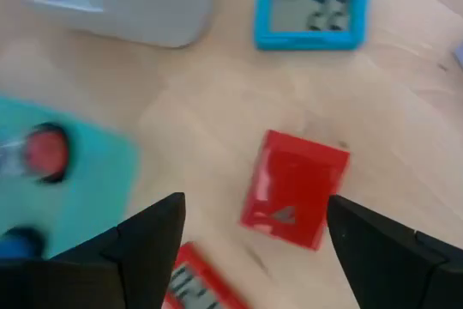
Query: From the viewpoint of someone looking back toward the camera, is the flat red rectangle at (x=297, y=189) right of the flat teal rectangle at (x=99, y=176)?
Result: no
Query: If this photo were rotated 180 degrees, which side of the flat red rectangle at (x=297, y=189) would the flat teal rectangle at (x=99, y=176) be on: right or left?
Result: right
